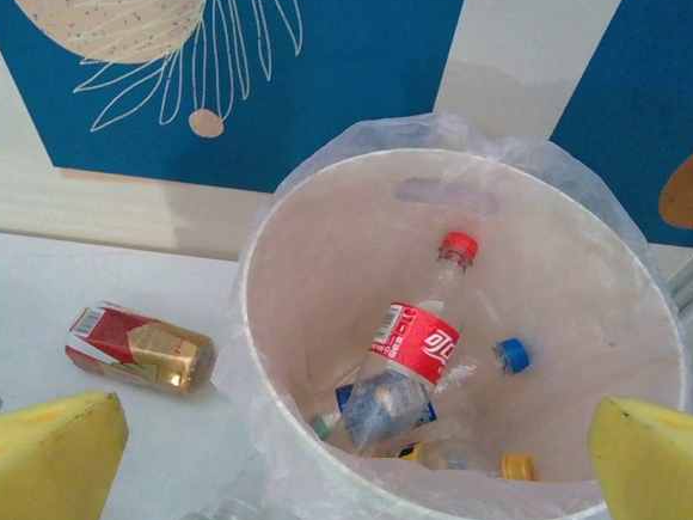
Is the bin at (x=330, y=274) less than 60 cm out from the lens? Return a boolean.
True

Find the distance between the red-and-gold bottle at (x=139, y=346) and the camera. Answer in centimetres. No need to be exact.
48 cm

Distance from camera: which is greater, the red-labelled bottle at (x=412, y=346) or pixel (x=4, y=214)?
Pixel (x=4, y=214)

